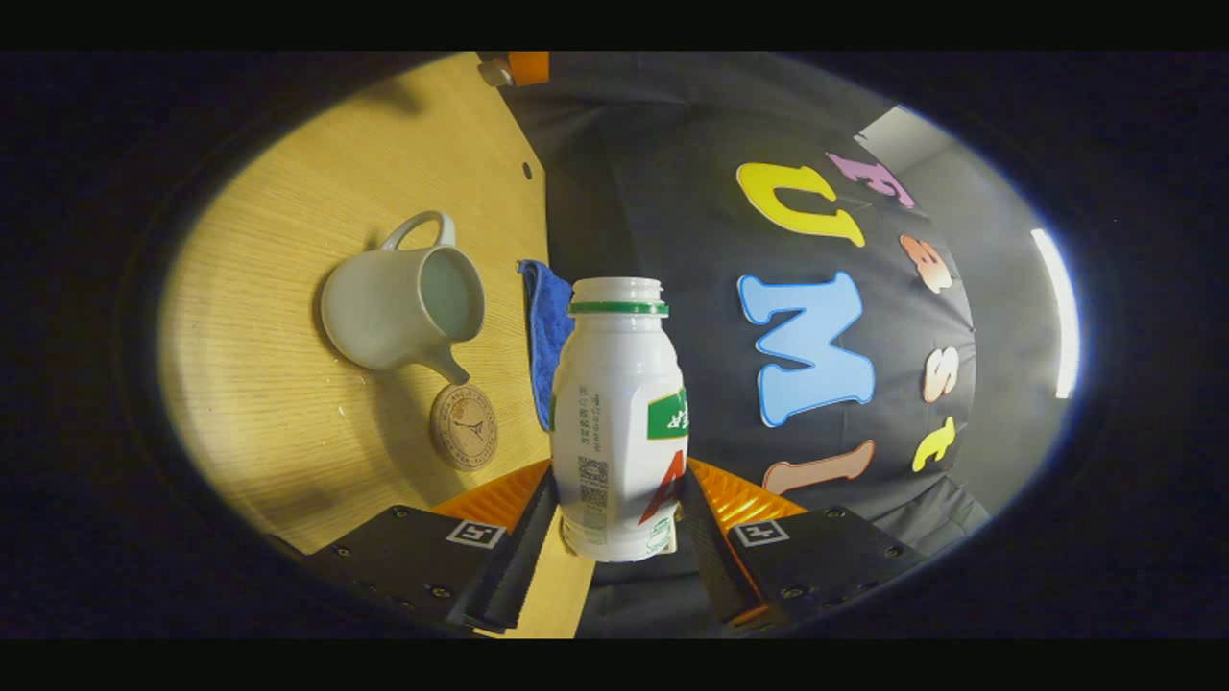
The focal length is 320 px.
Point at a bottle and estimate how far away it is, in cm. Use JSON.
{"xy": [620, 425], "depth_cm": 10.6}
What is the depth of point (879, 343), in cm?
48.8
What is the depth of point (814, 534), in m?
0.065
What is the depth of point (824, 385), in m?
0.501
